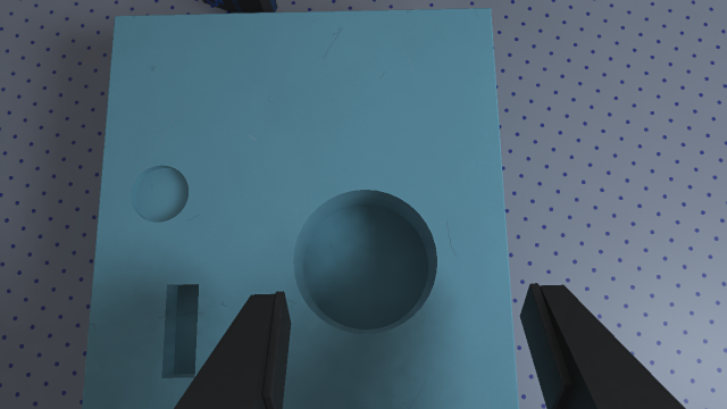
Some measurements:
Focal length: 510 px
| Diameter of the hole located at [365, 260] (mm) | 49 |
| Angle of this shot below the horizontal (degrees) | 79 |
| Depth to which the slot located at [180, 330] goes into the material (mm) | 10 |
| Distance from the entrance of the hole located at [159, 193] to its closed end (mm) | 4 |
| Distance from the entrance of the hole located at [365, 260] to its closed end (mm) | 27 |
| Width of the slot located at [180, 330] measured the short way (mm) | 11 |
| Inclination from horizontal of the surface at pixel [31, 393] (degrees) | 0 |
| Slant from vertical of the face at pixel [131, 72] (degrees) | 90 |
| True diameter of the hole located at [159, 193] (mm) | 20 |
